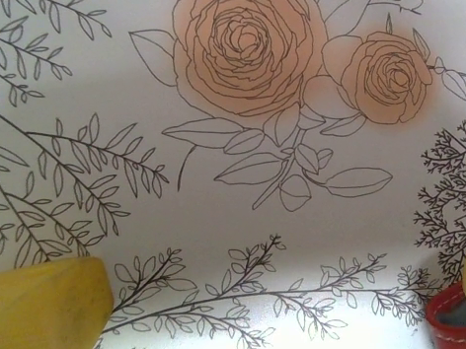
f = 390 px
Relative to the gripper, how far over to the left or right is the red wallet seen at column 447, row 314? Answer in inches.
Around 2.0 inches right.
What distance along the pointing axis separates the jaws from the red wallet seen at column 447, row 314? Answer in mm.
9 millimetres from the fingertips.
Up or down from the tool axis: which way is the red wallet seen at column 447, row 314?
It's down.
